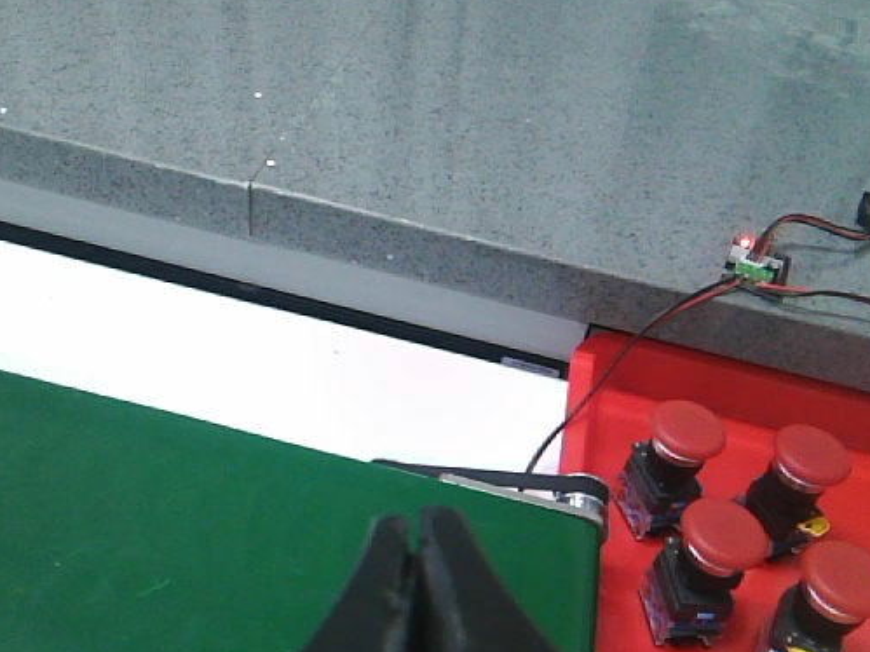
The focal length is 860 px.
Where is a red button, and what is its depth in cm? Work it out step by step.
Position in the image: (687, 431)
Opposite edges: (652, 432), (724, 432)
Apparent size = 724 - 652 = 72 px
Physical size ≈ 3.5 cm
Distance = focal length · physical size / apparent size = 860 · 3.5 / 72 = 41.8 cm
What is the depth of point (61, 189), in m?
0.55
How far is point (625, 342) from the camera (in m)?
0.53
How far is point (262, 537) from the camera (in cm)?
36.2
